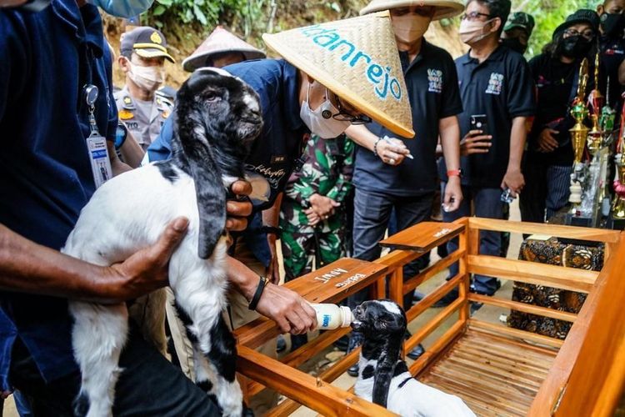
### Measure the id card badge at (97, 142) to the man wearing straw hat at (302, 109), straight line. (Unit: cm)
54 cm

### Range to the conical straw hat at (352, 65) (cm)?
129 cm

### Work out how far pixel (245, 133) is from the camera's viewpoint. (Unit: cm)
113 cm

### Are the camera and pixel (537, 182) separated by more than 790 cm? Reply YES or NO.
NO

